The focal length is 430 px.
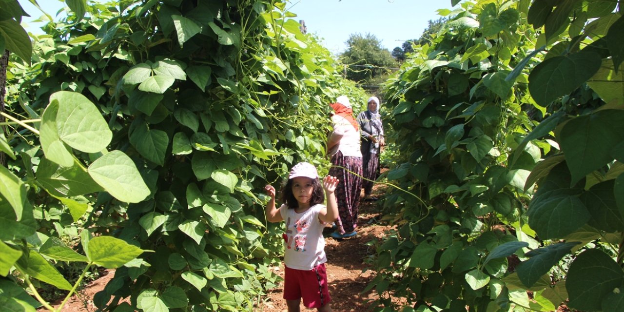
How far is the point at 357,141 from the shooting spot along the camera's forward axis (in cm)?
569

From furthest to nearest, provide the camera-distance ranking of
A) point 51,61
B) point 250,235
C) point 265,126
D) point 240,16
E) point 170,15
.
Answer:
point 51,61
point 265,126
point 250,235
point 240,16
point 170,15

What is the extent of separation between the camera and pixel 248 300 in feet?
9.15

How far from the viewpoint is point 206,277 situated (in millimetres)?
2129

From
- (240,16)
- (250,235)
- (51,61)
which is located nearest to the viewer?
(240,16)

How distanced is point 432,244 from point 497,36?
1143mm

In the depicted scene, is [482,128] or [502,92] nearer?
[502,92]

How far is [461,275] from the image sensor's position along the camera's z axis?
2.39 metres

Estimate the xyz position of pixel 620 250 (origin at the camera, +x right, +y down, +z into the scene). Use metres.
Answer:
(0.65, 0.20, 0.89)

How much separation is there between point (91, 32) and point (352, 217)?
12.1 feet

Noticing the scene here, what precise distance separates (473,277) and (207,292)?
133cm

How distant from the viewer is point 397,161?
5383 mm

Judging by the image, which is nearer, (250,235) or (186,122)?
(186,122)

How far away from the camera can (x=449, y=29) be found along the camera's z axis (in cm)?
249

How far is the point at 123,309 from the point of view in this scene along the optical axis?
6.22 feet

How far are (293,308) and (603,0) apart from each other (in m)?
2.64

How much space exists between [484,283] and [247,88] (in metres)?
1.69

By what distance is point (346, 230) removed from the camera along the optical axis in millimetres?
5742

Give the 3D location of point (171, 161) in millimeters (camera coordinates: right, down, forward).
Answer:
(-696, 28, 2105)

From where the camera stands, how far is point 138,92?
176 centimetres

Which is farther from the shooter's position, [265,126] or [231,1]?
[265,126]

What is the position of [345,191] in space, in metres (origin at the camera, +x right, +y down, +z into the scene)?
(0.44, 0.47, 5.57)

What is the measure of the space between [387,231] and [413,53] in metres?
1.82
